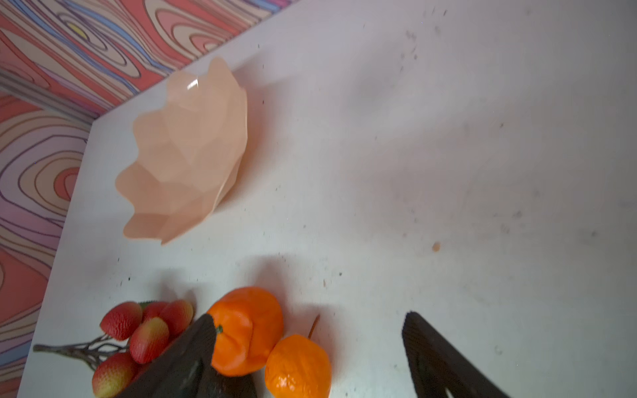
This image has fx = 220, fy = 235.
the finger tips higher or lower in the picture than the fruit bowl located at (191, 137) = lower
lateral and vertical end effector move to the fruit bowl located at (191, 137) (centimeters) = left 19, up 0
